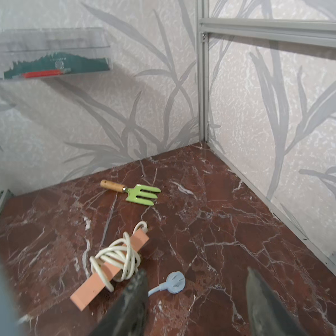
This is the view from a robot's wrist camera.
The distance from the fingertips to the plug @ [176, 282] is 345 millimetres.
